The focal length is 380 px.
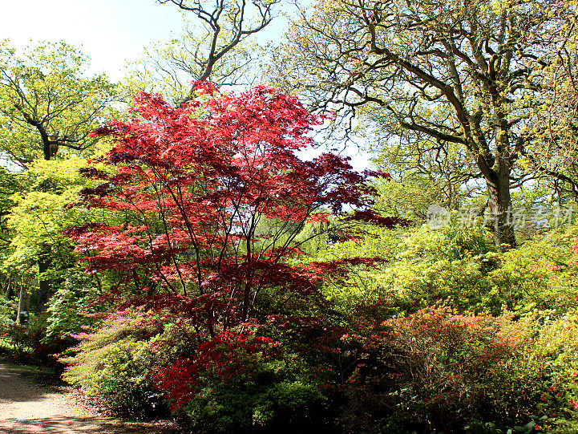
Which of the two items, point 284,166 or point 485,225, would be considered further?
point 485,225

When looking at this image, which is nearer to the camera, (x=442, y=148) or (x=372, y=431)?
(x=372, y=431)

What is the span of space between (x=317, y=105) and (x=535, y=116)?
18.0 feet

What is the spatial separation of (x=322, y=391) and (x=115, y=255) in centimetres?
335

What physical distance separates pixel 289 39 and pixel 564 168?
23.3ft

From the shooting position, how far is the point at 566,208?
12679 mm

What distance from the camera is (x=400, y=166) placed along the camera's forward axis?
14562 mm

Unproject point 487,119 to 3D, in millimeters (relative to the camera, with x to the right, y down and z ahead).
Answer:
(4924, -2424, 9399)

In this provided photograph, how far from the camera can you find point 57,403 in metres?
6.63

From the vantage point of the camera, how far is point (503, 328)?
4210mm

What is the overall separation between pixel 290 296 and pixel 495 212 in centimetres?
719

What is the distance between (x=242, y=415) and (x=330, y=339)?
149 cm

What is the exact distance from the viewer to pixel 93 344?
21.0 ft

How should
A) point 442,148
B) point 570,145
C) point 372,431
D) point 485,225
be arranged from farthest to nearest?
point 442,148
point 485,225
point 570,145
point 372,431

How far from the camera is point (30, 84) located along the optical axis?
13795mm

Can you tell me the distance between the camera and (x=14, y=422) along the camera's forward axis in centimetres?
513

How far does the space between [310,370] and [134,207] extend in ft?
11.9

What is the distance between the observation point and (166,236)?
19.4 ft

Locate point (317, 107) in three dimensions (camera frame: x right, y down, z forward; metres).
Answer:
(0.81, -3.11, 10.66)

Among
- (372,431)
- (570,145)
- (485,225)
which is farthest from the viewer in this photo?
(485,225)

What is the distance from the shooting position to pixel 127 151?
5.00 metres

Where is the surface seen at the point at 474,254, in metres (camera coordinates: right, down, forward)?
(3.62, 0.73, 7.39)

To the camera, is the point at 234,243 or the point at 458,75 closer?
the point at 234,243
